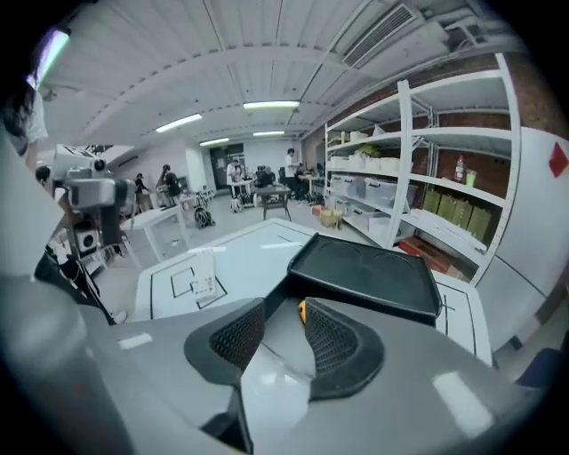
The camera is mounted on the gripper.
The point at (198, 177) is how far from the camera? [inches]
182.6 inches.
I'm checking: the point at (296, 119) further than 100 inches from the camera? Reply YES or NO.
YES.
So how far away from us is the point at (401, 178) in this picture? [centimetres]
107.6 centimetres.
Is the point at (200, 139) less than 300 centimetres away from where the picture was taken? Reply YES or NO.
NO.
